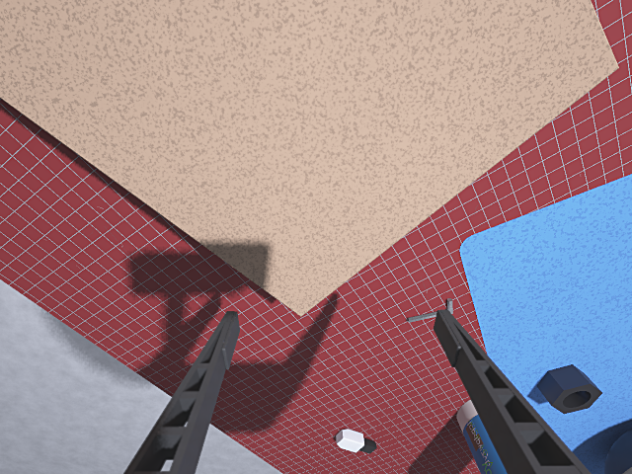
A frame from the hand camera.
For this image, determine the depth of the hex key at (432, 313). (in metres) 0.246
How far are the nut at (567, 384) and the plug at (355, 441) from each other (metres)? 0.205
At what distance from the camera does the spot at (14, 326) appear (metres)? 1.158
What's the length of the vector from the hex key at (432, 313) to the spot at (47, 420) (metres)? 1.979
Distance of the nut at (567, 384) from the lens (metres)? 0.272
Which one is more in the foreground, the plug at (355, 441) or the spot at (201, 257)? spot at (201, 257)
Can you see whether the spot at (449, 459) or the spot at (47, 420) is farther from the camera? spot at (47, 420)
